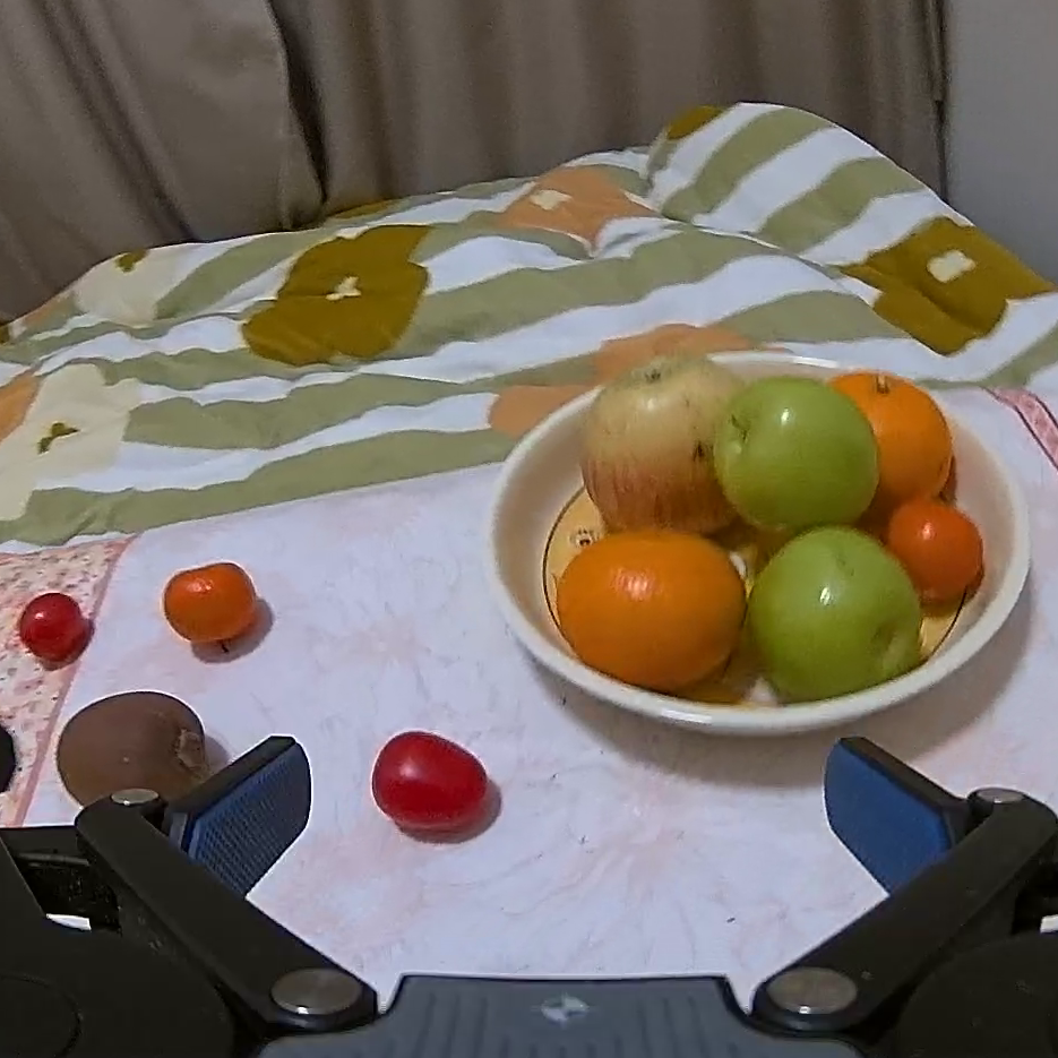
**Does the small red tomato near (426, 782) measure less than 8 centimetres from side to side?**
Yep

